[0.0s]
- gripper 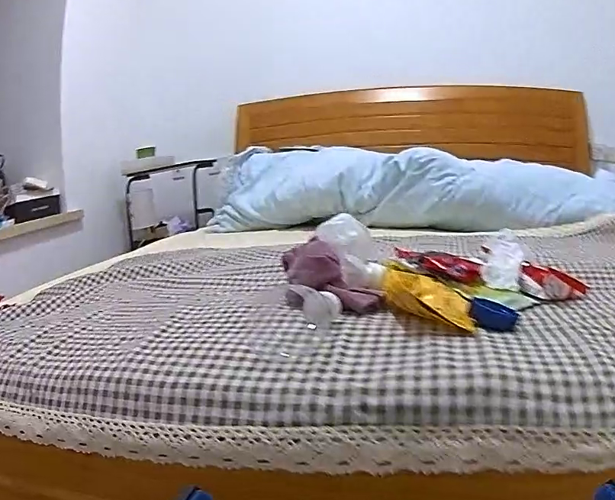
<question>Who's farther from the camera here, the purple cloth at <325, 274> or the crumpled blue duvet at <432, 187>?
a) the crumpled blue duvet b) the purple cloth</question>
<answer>a</answer>
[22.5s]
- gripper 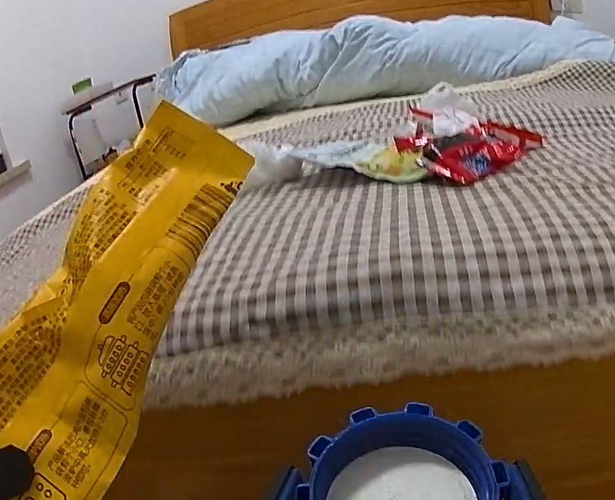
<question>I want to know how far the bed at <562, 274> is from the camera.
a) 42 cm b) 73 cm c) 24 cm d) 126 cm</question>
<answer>c</answer>
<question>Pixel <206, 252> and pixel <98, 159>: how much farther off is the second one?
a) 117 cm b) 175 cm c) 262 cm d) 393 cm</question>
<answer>b</answer>
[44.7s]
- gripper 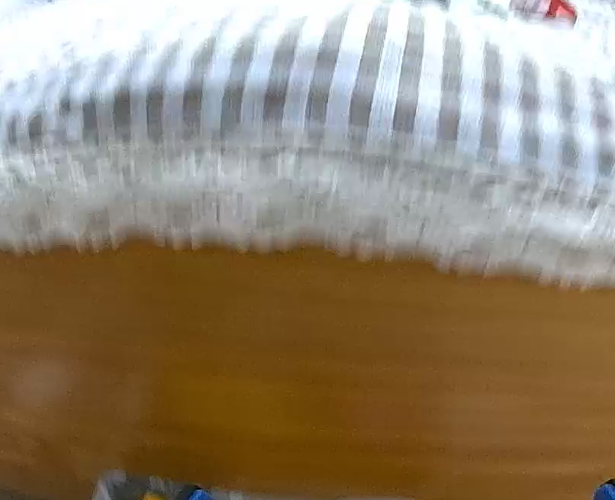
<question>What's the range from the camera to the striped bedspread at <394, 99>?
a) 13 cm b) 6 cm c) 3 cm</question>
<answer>a</answer>
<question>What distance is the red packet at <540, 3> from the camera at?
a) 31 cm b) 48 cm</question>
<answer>a</answer>
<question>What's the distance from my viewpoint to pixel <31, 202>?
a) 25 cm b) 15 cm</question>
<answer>b</answer>
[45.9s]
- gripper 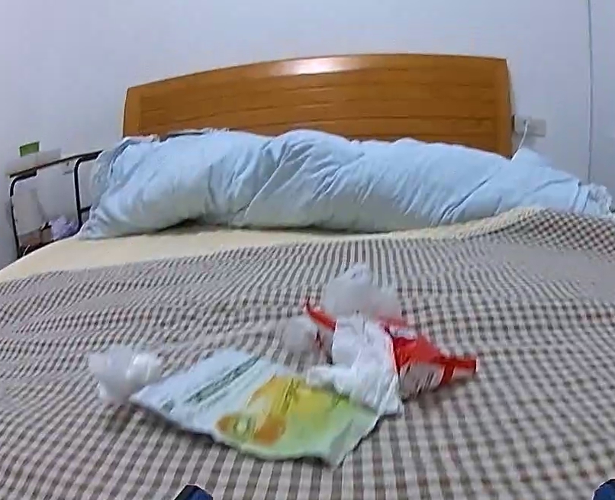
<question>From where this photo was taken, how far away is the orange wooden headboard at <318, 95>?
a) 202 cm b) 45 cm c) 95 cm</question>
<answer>a</answer>
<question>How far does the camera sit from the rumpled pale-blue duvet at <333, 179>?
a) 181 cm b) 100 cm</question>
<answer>b</answer>
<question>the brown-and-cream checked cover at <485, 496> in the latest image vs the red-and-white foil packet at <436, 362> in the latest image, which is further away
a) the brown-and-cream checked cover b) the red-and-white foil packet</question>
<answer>b</answer>
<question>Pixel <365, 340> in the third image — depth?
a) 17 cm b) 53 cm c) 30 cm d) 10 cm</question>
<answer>a</answer>
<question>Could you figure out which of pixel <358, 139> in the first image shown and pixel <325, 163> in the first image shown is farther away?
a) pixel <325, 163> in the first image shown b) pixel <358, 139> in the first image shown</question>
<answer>b</answer>
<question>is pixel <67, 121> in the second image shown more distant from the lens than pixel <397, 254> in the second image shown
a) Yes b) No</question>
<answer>a</answer>
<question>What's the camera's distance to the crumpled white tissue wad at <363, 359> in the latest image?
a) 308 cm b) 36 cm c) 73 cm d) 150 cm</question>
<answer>b</answer>
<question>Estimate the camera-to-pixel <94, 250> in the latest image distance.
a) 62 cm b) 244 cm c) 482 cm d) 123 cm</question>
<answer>d</answer>
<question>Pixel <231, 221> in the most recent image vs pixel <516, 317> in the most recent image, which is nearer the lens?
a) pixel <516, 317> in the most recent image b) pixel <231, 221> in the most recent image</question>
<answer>a</answer>
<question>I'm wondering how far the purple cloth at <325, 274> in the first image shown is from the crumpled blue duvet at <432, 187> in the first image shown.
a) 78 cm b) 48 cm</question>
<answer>a</answer>
